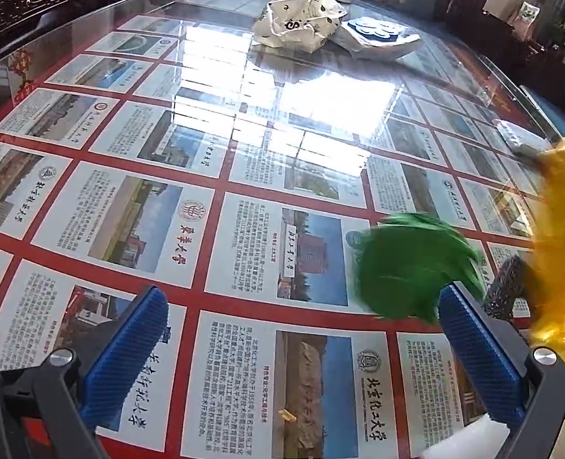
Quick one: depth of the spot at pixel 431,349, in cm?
16.8 centimetres

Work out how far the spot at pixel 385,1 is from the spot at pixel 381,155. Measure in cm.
180.0 centimetres

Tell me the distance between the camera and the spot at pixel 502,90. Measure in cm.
63.1 centimetres

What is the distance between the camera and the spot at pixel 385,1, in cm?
151.0 centimetres

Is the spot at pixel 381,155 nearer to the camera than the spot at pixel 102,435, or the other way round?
the spot at pixel 102,435

